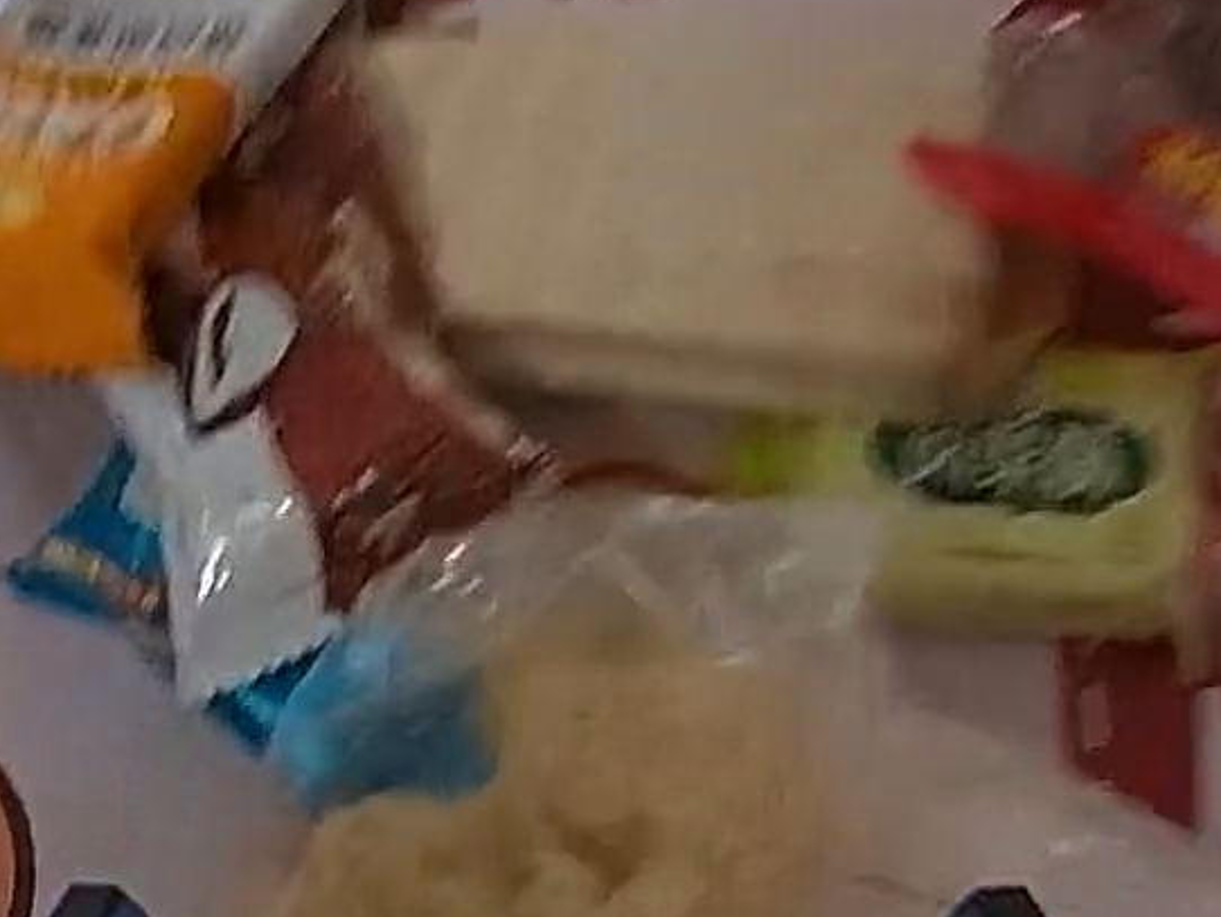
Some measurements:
Of the two ends of the x-interval covering the green packet at pixel 1048,512 and the beige wafer block at pixel 647,208, which, left or right, is set by the green packet at pixel 1048,512?
=> right
If you swept your gaze across the photo from one side edge to the other, which edge, left or right, should you start from to reach the green packet at pixel 1048,512 as early as possible?
=> right
